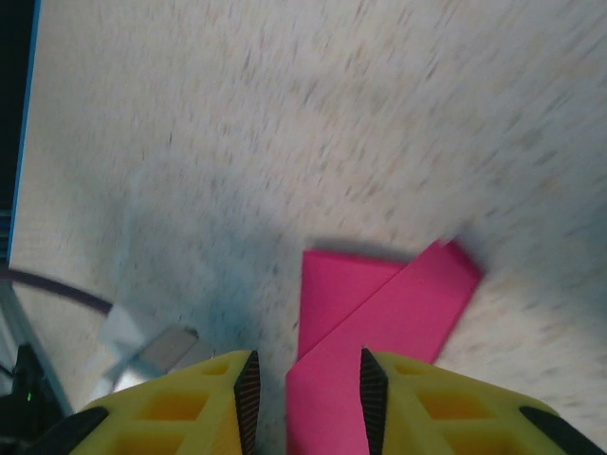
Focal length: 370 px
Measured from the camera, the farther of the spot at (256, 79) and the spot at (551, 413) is the spot at (256, 79).
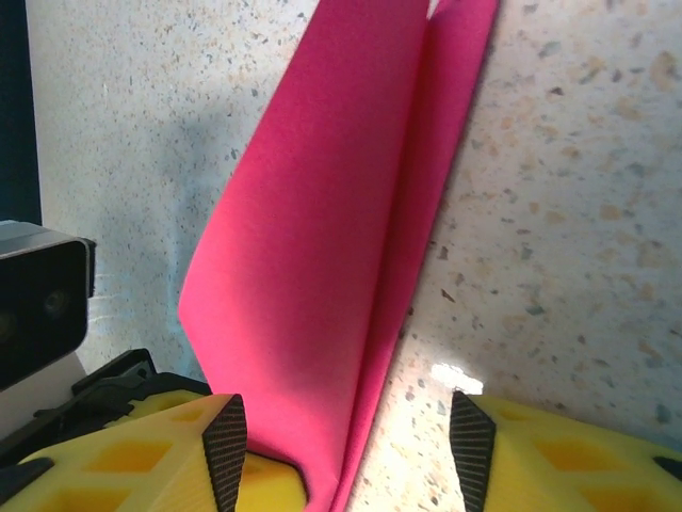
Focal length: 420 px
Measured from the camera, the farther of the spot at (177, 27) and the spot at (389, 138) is the spot at (177, 27).
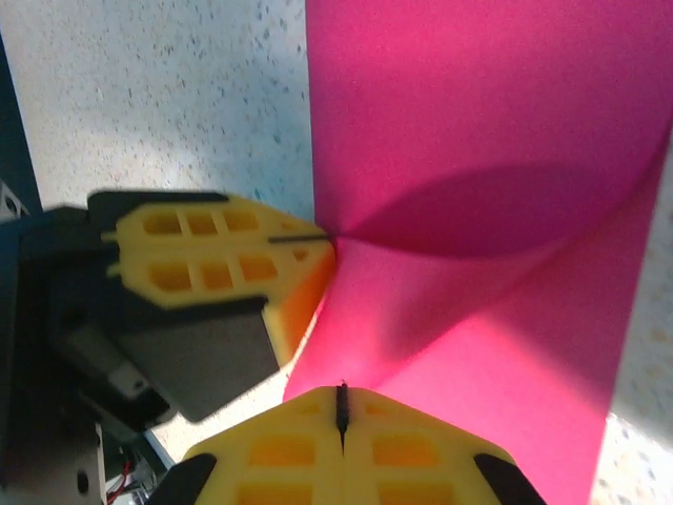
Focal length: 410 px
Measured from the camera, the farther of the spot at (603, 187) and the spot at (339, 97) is the spot at (339, 97).
